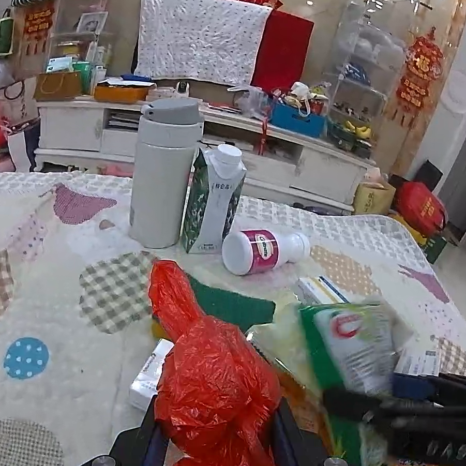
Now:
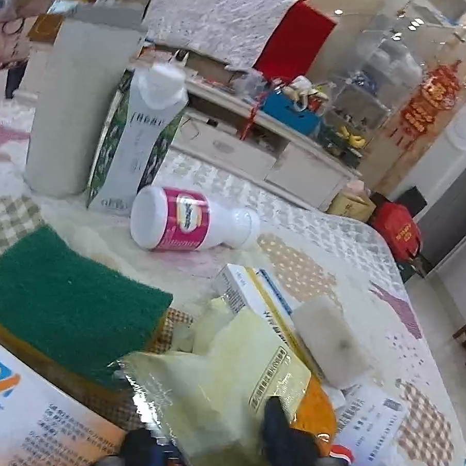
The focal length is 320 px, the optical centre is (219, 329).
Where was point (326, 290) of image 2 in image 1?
[365, 280]
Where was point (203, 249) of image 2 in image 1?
[276, 267]
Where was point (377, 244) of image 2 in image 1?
[399, 231]
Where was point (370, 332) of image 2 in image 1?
[404, 304]
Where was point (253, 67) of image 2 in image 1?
[251, 84]
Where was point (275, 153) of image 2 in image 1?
[293, 160]
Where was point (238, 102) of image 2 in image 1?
[248, 121]
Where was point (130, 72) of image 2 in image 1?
[200, 154]
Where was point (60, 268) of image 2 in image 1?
[204, 296]
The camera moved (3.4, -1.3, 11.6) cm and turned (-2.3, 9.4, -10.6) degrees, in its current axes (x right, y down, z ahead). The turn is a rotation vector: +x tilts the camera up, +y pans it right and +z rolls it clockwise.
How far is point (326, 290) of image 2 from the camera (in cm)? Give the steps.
Match in image 1: (365, 280)
Lens distortion: too large to triangulate
Depth: about 33.5 cm
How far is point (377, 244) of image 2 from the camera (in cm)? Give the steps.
Match in image 1: (399, 231)
Lens distortion: too large to triangulate
Depth: about 52.3 cm
